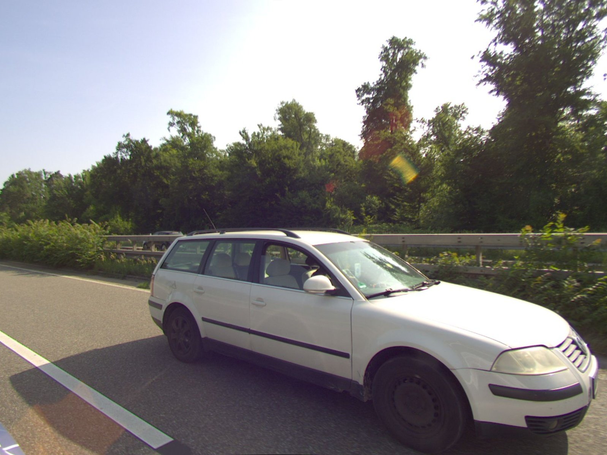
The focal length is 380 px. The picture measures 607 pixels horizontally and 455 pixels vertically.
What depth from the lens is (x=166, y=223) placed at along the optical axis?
58.7 metres

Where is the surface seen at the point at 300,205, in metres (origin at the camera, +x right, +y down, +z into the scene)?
(-0.43, -2.36, 41.81)

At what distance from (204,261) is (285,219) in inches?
1478

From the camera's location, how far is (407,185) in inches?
1640

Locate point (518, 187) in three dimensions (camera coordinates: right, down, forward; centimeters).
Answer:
(1762, -322, 3241)

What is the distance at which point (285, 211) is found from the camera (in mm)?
43869

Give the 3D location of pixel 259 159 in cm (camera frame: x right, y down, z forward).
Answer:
(-556, -834, 4716)

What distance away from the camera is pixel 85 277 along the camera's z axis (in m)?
12.8

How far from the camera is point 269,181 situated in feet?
145

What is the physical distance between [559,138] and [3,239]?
35.5 metres

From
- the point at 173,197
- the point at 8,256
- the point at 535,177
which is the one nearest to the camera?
the point at 8,256

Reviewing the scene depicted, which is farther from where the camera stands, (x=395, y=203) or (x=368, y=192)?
(x=368, y=192)

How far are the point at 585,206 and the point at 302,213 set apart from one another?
80.1 ft

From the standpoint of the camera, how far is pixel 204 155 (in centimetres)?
5258

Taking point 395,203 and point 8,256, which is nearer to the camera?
point 8,256

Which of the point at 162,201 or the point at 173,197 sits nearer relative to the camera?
the point at 162,201

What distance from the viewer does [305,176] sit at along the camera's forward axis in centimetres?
4459

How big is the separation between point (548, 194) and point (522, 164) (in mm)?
2921

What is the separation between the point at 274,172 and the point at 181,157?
1579cm

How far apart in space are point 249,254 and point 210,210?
5102 cm

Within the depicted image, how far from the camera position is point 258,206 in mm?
46204

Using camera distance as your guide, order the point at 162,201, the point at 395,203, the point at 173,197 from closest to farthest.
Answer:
the point at 395,203, the point at 162,201, the point at 173,197

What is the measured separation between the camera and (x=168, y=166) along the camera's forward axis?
60.7 meters
